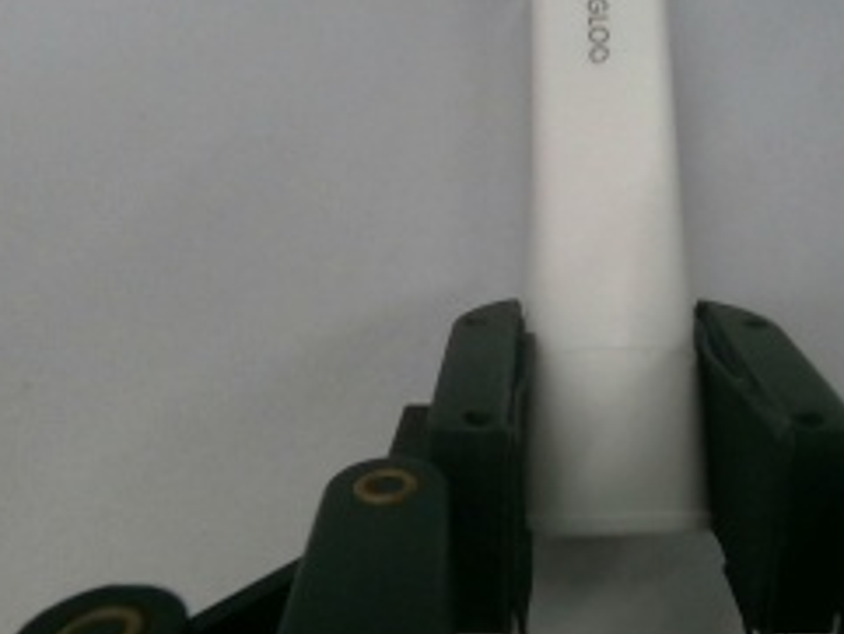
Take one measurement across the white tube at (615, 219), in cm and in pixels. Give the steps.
Physical size ≈ 1.7 cm
Endpoints: (532, 221), (679, 219)
Size in pixels = √((679 − 532)² + (221 − 219)²) = 147 px
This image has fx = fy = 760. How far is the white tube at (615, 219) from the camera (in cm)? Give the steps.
Depth = focal length × physical size ÷ size in pixels = 760 × 1.7 ÷ 147 = 8.8 cm
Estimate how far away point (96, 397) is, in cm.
11.3
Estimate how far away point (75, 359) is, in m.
0.114
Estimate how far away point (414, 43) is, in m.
0.126
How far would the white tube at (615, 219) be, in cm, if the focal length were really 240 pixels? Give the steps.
Depth = focal length × physical size ÷ size in pixels = 240 × 1.7 ÷ 147 = 2.8 cm
